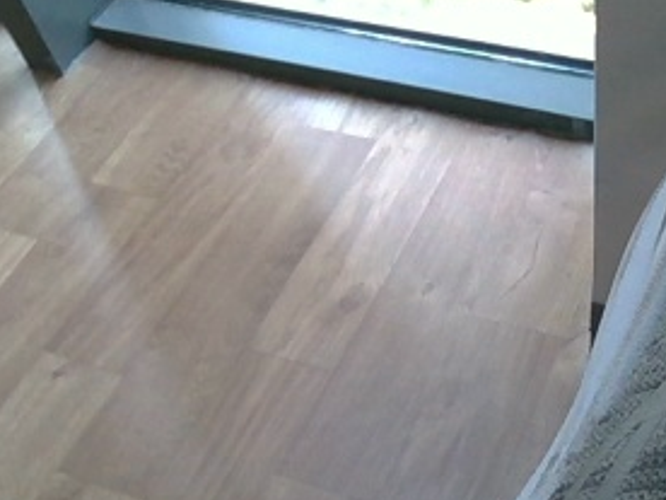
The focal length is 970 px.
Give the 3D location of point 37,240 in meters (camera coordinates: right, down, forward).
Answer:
(-0.389, -0.009, 1.364)

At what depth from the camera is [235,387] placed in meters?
1.11

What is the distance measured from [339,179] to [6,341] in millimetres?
463

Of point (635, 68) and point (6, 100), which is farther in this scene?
point (6, 100)

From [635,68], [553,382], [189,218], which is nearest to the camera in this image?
[635,68]

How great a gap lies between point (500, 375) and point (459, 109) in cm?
46.7

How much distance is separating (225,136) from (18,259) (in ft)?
1.07

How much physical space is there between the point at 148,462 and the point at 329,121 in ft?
1.87

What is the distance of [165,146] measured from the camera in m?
1.45

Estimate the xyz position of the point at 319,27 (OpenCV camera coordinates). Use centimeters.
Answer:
(-1.5, -33.7, 153.9)

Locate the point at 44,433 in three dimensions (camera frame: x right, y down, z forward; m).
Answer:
(-0.322, 0.209, 1.129)

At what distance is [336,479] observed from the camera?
99.4 cm

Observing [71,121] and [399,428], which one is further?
[71,121]

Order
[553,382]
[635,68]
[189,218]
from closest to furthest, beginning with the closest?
[635,68] → [553,382] → [189,218]

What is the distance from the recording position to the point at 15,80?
1650 mm

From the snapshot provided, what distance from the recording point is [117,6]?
1690 millimetres

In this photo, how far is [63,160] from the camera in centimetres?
147.3

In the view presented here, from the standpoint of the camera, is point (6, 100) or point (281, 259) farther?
point (6, 100)

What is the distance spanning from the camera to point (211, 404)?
43.40 inches

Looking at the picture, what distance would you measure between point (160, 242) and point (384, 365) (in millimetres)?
383

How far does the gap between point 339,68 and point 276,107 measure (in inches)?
4.22

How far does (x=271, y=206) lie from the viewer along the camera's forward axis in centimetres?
131.0

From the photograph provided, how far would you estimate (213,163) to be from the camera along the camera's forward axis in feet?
4.58
